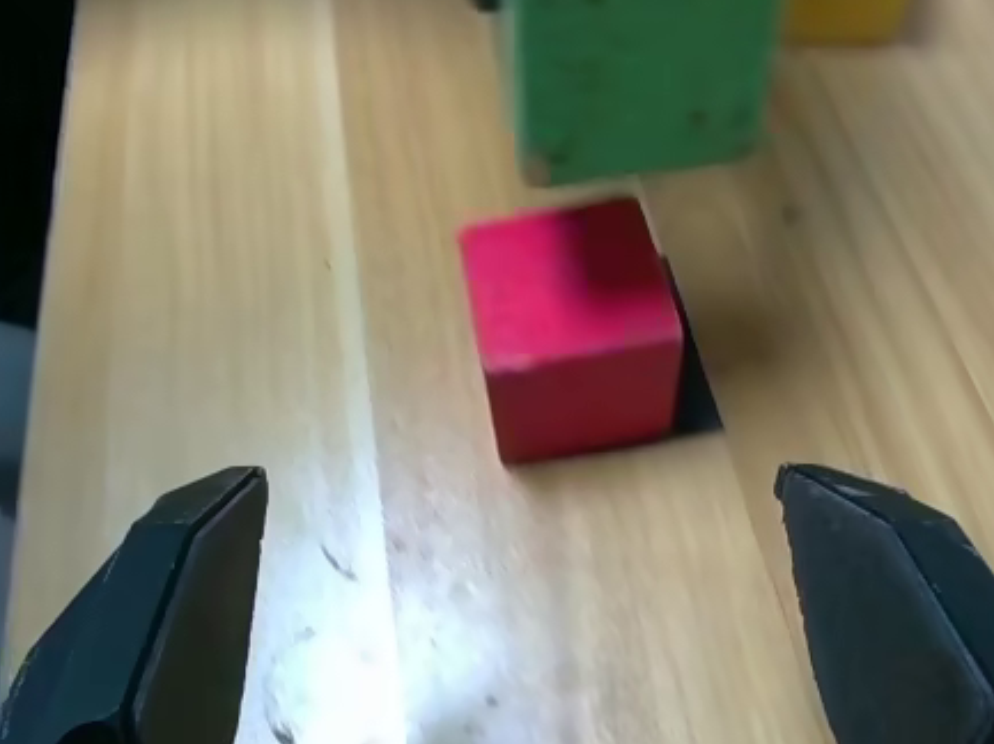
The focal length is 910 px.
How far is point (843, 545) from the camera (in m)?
0.105
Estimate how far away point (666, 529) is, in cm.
19.4
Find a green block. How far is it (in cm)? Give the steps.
Position in the image: (641, 17)
Opposite edges: (506, 48), (774, 48)
Size in the image = 774 - 506 = 268 px
Real size: about 4.3 cm
Depth = focal length * real size / size in the image = 910 * 4.3 / 268 = 14.6 cm
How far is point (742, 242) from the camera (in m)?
0.229
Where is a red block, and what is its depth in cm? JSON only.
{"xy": [581, 338], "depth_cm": 17.6}
